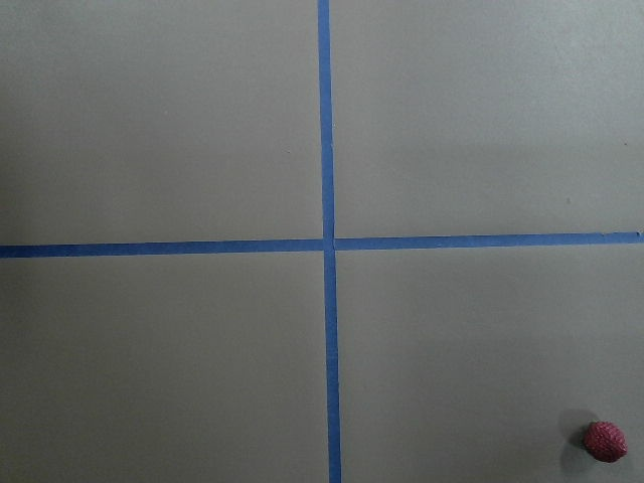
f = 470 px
### what is distance of the spot at pixel x=353, y=145 to the camera
(in centimeters)
It's about 39.4 centimeters away.

### what is distance of the spot at pixel x=41, y=464 to the camera
(in centimeters)
It's about 37.6 centimeters away.

### what is distance of the spot at pixel x=594, y=180 to the camera
(in centimeters)
It's about 39.9 centimeters away.

### what is distance of the spot at pixel x=211, y=219 to the camera
(in centimeters)
It's about 38.8 centimeters away.

### what is distance of the spot at pixel x=436, y=329 to the camera
(in centimeters)
It's about 39.0 centimeters away.

### what is distance of the spot at pixel x=267, y=435 to the camera
(in centimeters)
It's about 38.2 centimeters away.

